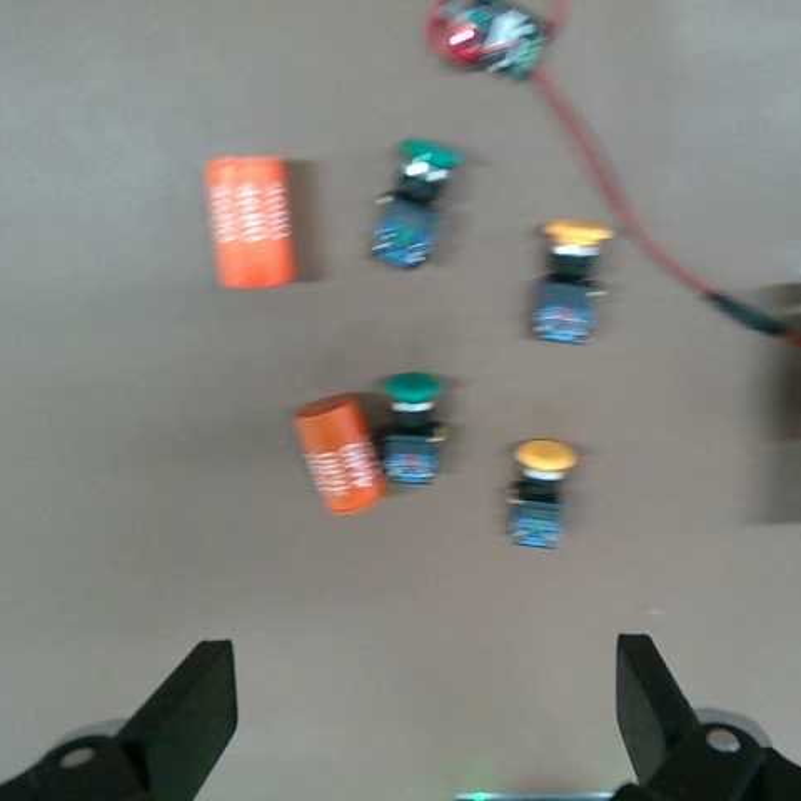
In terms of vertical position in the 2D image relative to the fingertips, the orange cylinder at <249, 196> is further up.
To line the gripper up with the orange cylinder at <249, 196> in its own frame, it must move 174 millimetres up.
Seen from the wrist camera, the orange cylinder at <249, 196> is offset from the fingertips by 131 millimetres left.
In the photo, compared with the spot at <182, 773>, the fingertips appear higher.
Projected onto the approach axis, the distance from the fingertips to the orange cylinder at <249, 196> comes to 260 millimetres.
